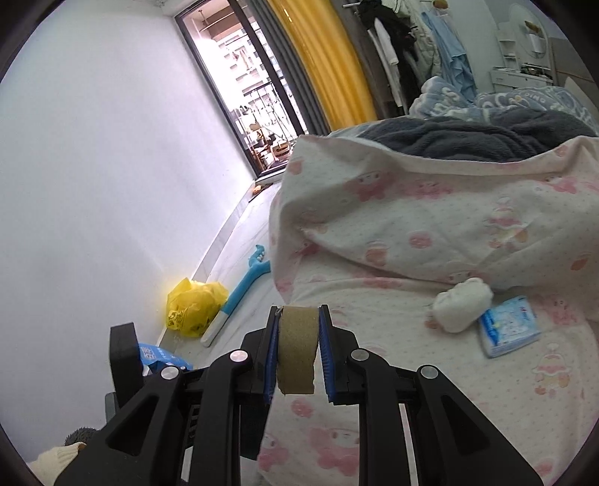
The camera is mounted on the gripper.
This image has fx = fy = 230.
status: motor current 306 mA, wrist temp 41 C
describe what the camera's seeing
A black gripper with a tan block between its jaws is in front of a bed with pink-patterned white fabric, with a white wall on the left and a glass door in the background.
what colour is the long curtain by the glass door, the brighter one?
It's yellow.
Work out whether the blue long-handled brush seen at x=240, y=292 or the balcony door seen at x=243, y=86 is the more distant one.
The balcony door is further away.
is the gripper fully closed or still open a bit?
It's partly open, with a tan block between the jaws.
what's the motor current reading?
Motor current is 306 mA.
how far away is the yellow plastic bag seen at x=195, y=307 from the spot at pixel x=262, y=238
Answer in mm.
~653 millimetres
